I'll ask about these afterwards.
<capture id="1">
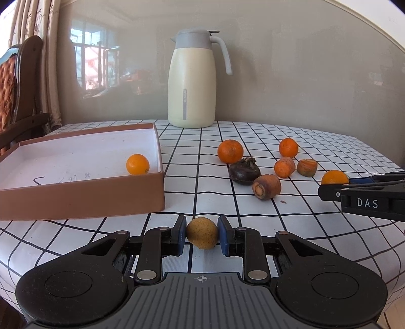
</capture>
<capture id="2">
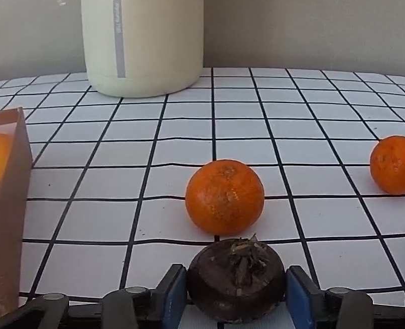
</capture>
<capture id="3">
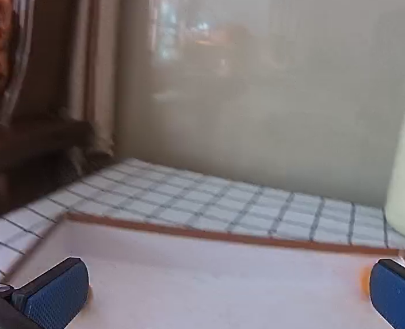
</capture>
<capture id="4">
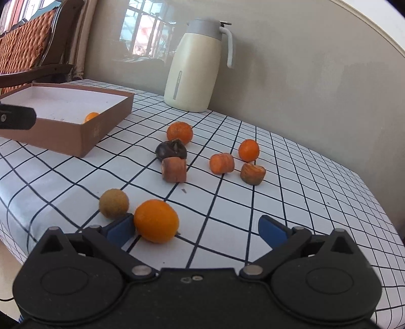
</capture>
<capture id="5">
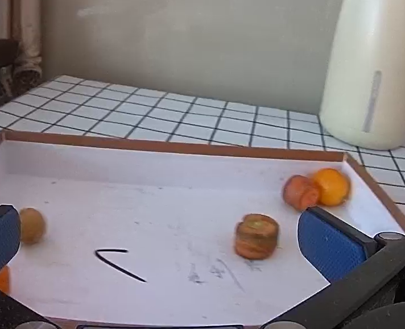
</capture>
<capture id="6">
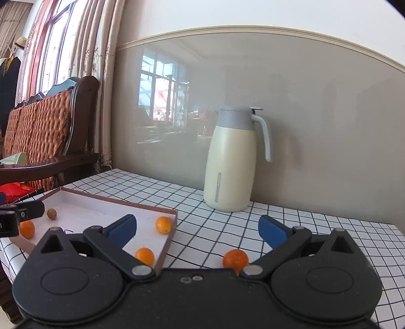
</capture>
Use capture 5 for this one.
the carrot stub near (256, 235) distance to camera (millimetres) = 312
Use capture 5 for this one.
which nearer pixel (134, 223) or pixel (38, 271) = pixel (38, 271)
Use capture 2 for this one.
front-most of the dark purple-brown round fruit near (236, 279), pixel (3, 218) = dark purple-brown round fruit near (236, 279)
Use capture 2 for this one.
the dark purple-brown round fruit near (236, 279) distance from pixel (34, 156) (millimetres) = 220
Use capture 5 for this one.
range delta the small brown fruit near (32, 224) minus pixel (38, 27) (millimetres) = -386
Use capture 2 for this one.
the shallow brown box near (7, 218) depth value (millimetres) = 175
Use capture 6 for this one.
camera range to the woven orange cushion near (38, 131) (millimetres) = 726
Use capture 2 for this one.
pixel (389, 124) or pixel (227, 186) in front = pixel (227, 186)
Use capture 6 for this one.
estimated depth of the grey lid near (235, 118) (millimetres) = 438
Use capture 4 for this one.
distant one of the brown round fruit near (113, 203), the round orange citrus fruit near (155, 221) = brown round fruit
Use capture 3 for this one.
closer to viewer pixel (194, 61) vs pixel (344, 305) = pixel (344, 305)
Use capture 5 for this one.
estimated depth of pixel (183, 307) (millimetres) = 266
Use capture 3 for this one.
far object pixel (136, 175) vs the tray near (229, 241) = pixel (136, 175)
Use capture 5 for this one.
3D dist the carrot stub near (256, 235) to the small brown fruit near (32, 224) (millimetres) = 163
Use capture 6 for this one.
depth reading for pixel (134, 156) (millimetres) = 753
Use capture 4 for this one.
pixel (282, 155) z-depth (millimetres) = 407
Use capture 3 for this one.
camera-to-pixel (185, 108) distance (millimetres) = 737
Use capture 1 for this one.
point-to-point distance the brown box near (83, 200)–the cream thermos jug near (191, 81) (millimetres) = 383
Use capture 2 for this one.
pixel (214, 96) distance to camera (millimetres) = 384
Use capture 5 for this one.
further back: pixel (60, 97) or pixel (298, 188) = pixel (60, 97)
